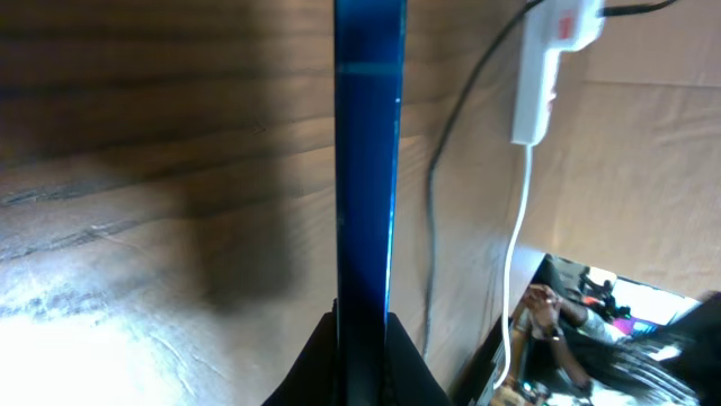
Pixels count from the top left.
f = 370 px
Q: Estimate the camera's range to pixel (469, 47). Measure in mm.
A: 271
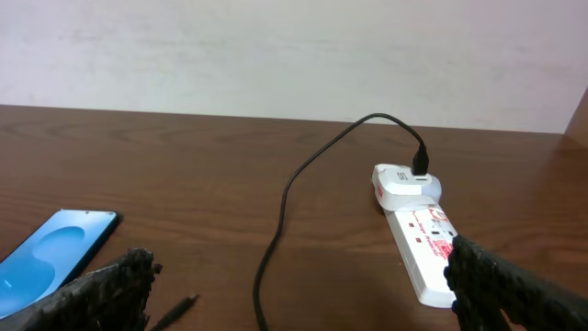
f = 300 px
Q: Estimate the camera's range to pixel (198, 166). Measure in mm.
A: 439
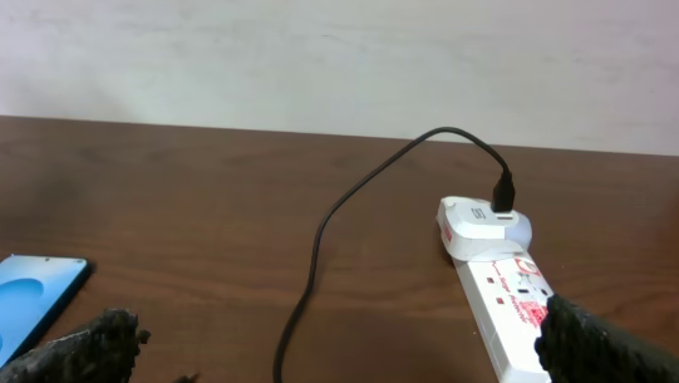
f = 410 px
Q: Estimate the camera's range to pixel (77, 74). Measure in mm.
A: 579
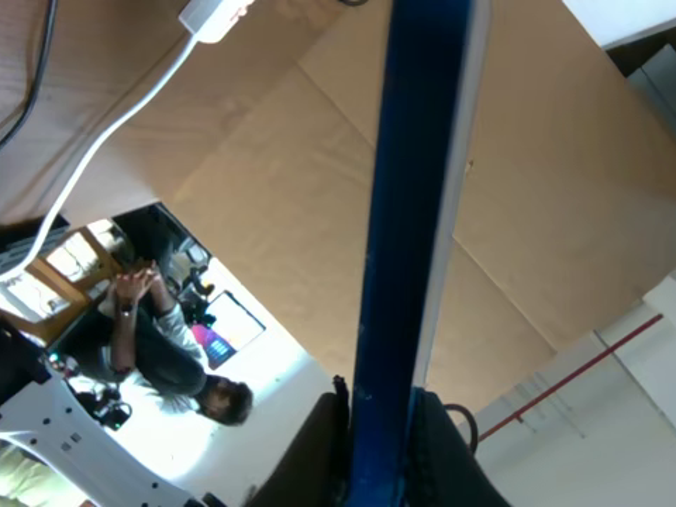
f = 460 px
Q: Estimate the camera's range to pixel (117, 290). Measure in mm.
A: 1824
